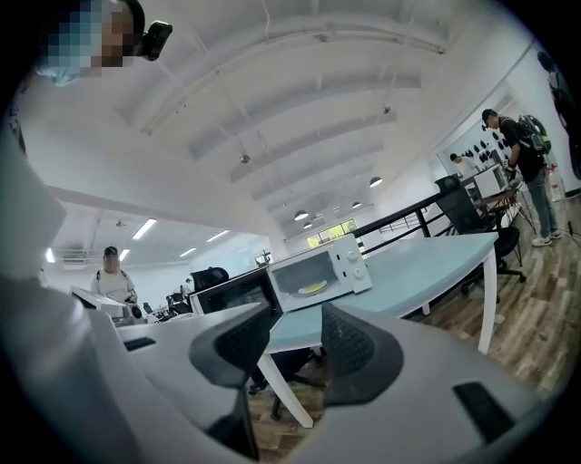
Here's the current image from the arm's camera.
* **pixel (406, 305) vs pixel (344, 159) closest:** Pixel (406, 305)
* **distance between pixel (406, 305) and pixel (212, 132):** 11.2 feet
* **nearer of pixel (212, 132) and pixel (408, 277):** Pixel (408, 277)
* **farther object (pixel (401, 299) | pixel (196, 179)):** Pixel (196, 179)
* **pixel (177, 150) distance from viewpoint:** 6.4 feet
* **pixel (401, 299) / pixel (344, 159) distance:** 17.0 feet
